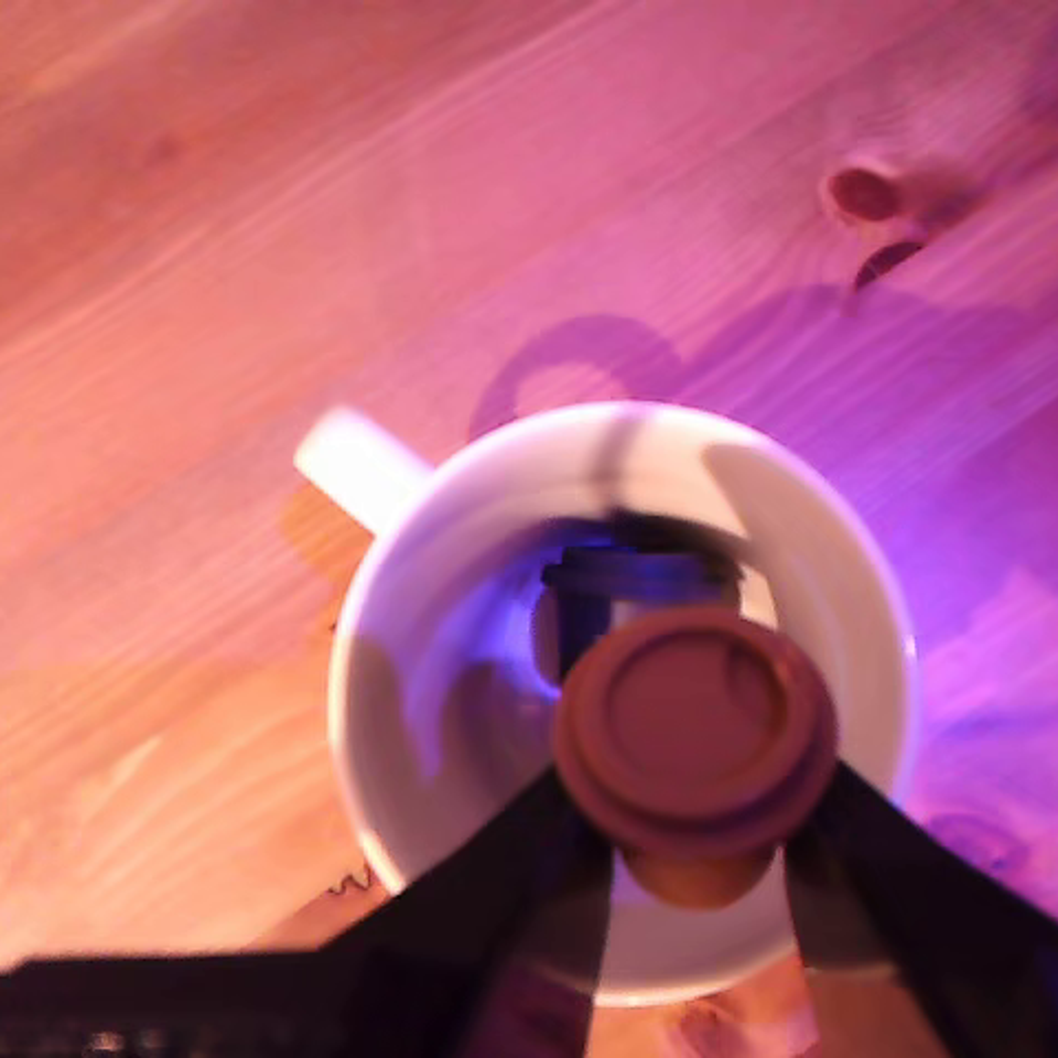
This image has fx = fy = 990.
Operator: Width of the brown coffee capsule please.
Robot: Approximately 0.029 m.
Operator: So how far away from us is the cup in this picture?
Robot: Approximately 0.171 m.
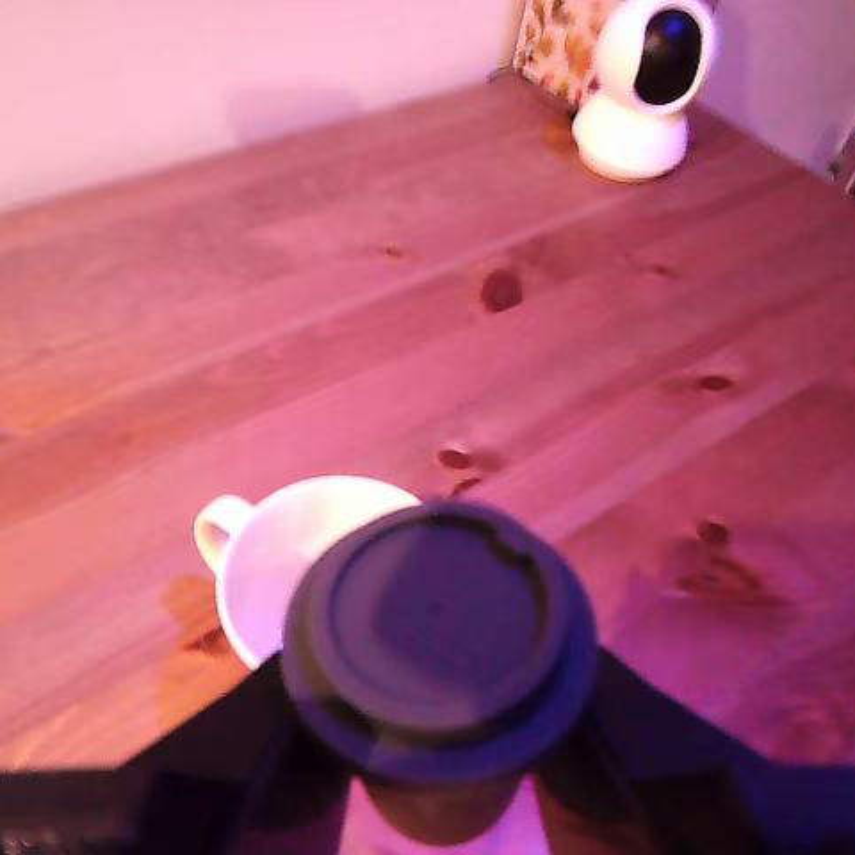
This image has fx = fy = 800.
Operator: Width of the cup located at 442,645 please.
Robot: Approximately 0.031 m.
Operator: So how far away from us is the cup located at 442,645 in this picture?
Robot: Approximately 0.082 m.
